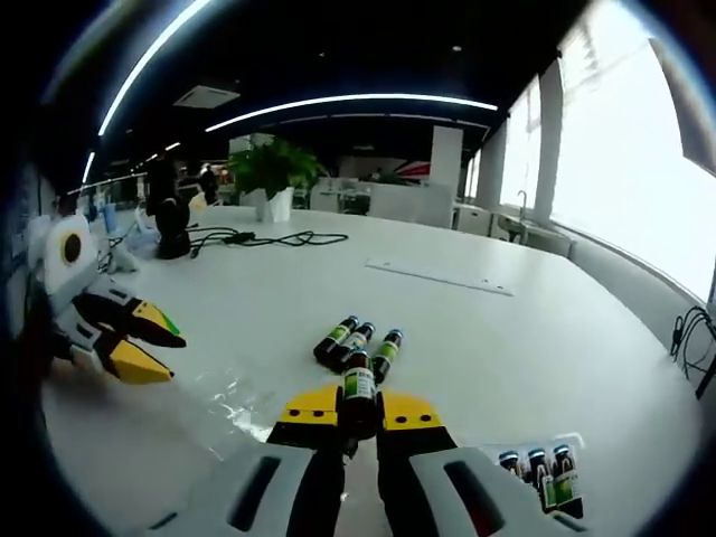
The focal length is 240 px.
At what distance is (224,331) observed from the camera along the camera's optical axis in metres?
0.23

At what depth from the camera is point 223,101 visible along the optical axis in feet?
9.17

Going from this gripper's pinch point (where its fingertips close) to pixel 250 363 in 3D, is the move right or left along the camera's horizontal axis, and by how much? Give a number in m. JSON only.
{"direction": "left", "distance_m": 0.124}

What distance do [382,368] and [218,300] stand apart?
9.91 inches

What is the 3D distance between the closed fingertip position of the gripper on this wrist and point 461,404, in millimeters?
98

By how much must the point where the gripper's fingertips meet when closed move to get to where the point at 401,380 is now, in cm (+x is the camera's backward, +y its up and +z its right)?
(-7.0, -3.9, 1.8)

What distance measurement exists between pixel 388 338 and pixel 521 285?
0.37 m

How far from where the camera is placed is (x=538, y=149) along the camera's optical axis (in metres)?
1.92

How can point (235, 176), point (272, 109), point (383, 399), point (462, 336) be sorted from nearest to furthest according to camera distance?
point (383, 399)
point (462, 336)
point (235, 176)
point (272, 109)

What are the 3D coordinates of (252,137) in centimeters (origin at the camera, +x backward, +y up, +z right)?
(-476.9, 356.6, -295.9)

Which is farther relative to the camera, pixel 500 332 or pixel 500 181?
pixel 500 181

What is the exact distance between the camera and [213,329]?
23.1cm

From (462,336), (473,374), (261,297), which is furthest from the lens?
(261,297)

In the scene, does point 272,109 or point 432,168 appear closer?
point 272,109

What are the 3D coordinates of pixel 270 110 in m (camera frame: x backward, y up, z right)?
(-3.702, 3.437, -2.021)

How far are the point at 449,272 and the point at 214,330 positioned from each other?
422 millimetres

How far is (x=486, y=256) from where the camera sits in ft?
1.98

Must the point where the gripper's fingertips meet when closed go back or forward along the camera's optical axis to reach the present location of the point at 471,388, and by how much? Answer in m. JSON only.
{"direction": "forward", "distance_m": 0.059}

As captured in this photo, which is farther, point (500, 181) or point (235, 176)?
point (500, 181)

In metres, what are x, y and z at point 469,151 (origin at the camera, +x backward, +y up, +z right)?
(-5.003, 3.155, 2.555)

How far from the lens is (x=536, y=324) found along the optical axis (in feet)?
0.95

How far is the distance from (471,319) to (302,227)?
1.980 feet

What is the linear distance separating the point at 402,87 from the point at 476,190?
310.9cm

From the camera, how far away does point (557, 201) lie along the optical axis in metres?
1.53

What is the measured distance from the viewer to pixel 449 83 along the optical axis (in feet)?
8.68

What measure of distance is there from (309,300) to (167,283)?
0.921 feet

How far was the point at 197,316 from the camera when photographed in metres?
0.25
